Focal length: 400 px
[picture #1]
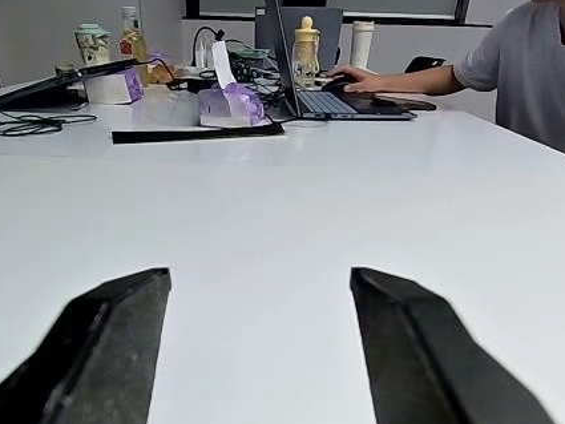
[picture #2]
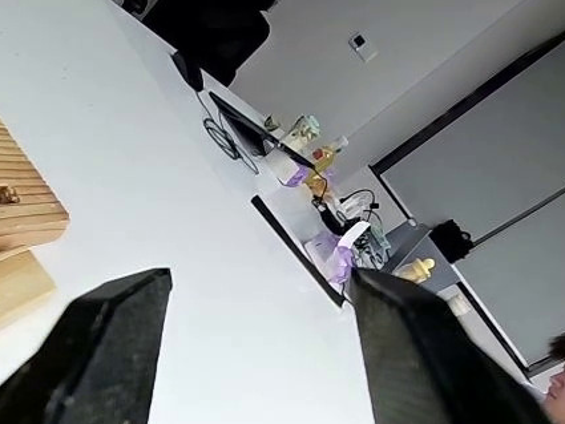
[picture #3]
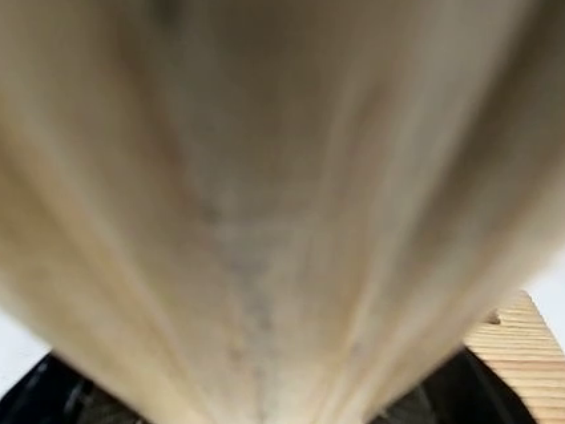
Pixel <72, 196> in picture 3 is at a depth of 61 mm.
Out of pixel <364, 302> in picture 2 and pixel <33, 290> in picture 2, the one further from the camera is pixel <33, 290> in picture 2.
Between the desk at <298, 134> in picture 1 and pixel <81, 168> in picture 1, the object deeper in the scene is the desk at <298, 134> in picture 1.
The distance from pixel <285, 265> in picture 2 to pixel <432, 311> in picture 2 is 477 mm.
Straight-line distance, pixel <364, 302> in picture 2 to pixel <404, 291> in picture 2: 13 mm.
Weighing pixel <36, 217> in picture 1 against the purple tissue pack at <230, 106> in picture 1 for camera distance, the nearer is pixel <36, 217> in picture 1.
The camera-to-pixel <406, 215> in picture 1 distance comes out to 384 mm.
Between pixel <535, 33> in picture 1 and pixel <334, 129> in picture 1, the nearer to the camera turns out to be pixel <334, 129> in picture 1.
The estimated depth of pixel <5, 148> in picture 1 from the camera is 548 mm.
